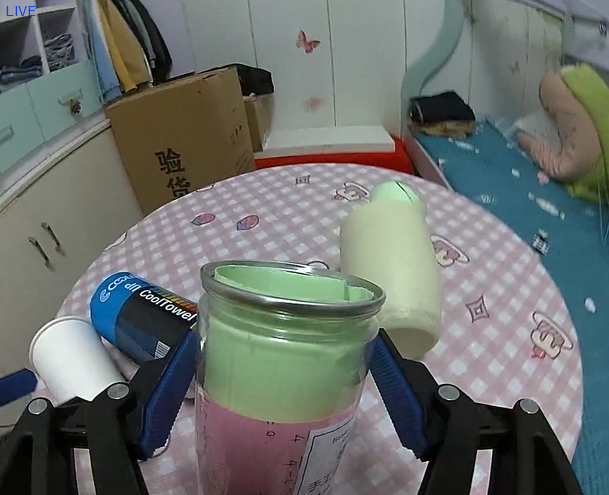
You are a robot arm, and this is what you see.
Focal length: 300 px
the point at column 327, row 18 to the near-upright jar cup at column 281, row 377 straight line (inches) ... 64.8
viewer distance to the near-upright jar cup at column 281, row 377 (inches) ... 3.3
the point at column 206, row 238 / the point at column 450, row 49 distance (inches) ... 64.5
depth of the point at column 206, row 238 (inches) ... 13.7
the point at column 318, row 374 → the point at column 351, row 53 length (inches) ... 64.6
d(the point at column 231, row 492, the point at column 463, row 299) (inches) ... 9.4
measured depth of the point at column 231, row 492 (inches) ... 3.4
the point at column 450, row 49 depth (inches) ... 47.7
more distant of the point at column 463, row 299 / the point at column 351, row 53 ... point at column 351, row 53
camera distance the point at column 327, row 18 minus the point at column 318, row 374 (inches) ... 43.7
